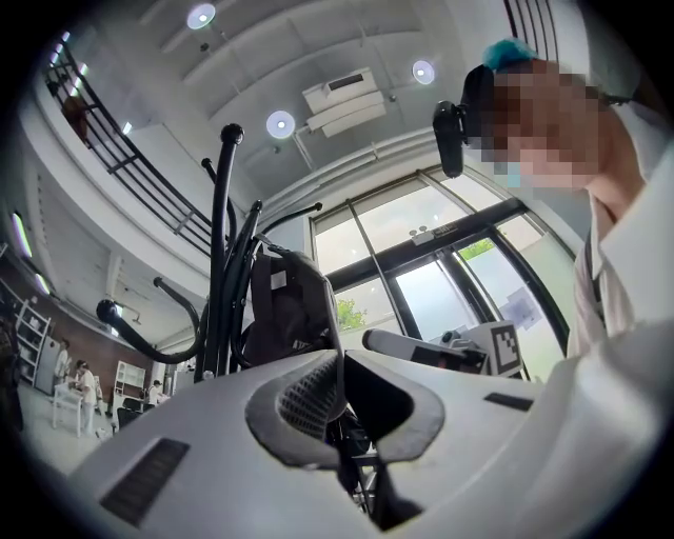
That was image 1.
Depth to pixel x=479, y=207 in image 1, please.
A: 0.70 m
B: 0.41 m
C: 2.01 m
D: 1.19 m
C: 2.01 m
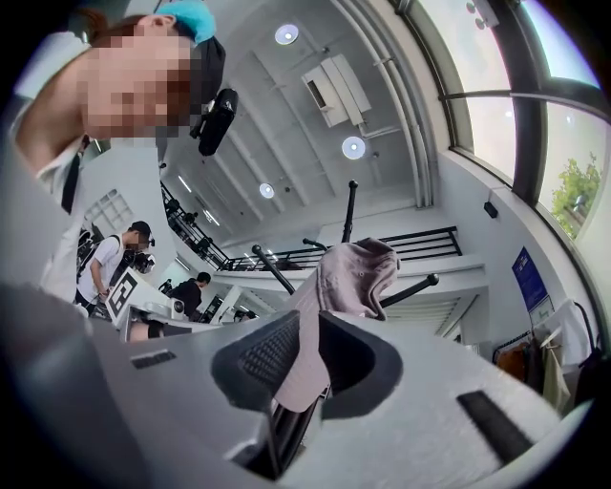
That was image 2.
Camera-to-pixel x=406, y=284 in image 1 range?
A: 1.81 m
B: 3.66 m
A: 1.81 m
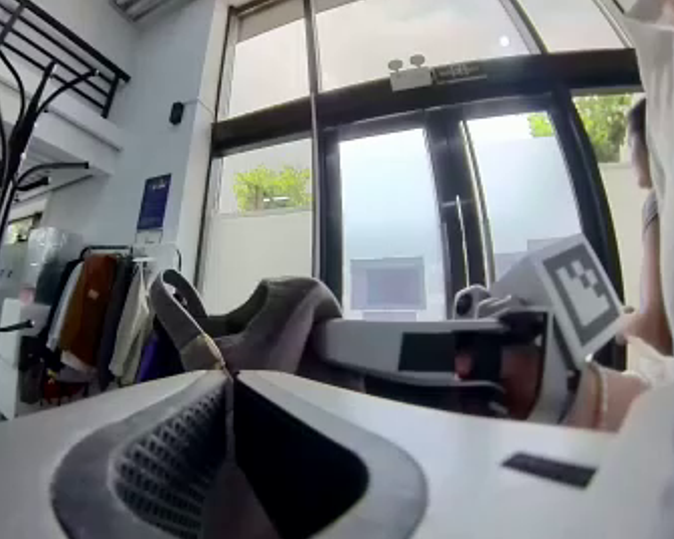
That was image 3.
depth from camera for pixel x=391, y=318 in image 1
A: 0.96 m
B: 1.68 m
B: 1.68 m
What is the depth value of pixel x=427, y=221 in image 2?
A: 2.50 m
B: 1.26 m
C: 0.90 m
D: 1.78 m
A: 2.50 m
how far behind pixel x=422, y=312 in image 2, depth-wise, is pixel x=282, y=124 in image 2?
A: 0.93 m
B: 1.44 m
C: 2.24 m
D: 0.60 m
B: 1.44 m
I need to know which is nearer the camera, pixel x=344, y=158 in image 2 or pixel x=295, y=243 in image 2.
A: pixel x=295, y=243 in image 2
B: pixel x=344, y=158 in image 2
B: pixel x=344, y=158 in image 2
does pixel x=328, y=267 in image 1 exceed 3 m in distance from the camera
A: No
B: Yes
A: No
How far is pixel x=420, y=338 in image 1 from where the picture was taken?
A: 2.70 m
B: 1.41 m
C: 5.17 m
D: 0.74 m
B: 1.41 m
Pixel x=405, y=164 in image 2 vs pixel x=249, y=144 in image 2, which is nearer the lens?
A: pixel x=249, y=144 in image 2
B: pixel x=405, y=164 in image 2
B: pixel x=405, y=164 in image 2
